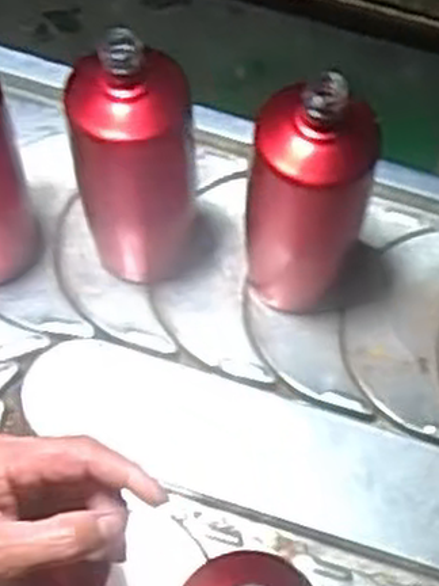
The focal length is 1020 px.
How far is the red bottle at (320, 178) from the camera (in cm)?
70.0
